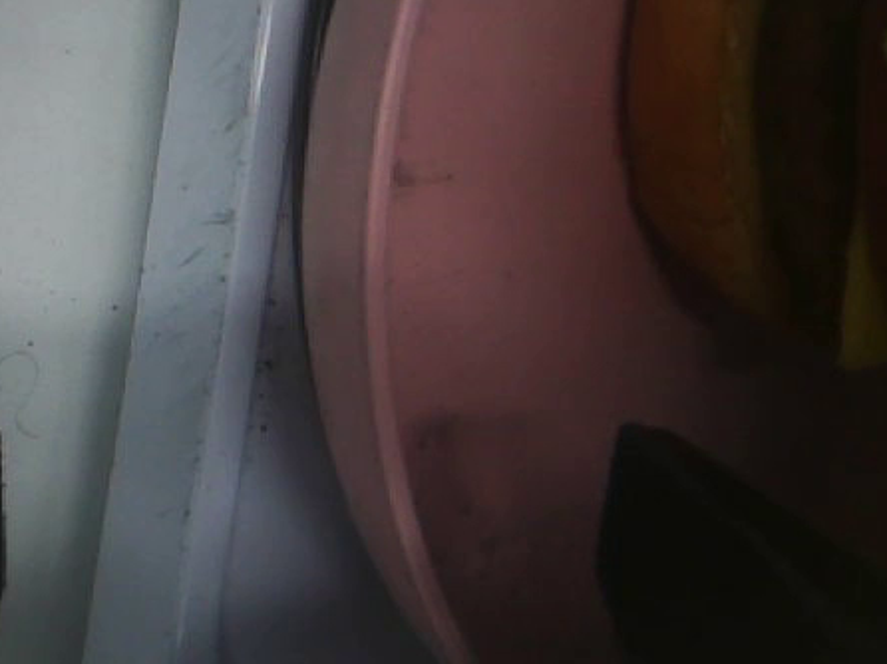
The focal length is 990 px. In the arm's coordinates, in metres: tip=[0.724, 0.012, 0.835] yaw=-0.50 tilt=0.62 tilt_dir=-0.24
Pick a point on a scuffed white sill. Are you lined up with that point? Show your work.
Scuffed white sill: at (207, 305)
Where the gripper would land if lowered straight down: (42, 330)
Error right in the picture ~ 0.014 m
Error up in the picture ~ 0.012 m
Picture right, in the arm's axes = (cos(yaw), sin(yaw)) = (cos(-0.50), sin(-0.50)) = (0.878, -0.479)
Picture up, in the arm's axes = (-sin(yaw), cos(yaw)) = (0.479, 0.878)
Move = error right * picture right + error up * picture up = 0.014 * (0.878, -0.479) + 0.012 * (0.479, 0.878) = (0.018, 0.004) m
New position = tip + move = (0.724, 0.012) + (0.018, 0.004) = (0.742, 0.016) m
Length of the move = sqrt(0.018**2 + 0.004**2) = 0.018 m
Lined up (within 0.02 m)? 0.018 < 0.02, so yes
